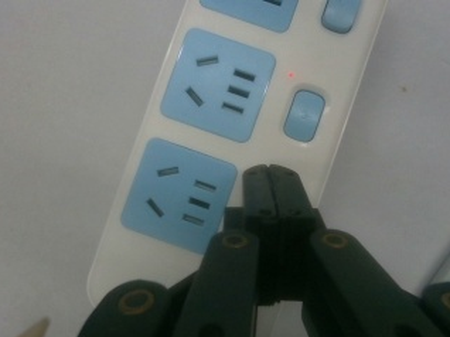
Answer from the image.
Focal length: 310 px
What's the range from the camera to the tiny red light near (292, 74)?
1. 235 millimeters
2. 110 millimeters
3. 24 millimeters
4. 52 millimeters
2. 110 millimeters

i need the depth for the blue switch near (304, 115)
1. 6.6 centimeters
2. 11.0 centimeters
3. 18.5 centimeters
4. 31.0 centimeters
2. 11.0 centimeters

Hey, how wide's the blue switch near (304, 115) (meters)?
0.011 meters

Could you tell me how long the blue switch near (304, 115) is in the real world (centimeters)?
1.8 centimeters

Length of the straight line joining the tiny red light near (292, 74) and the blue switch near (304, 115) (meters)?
0.016 meters

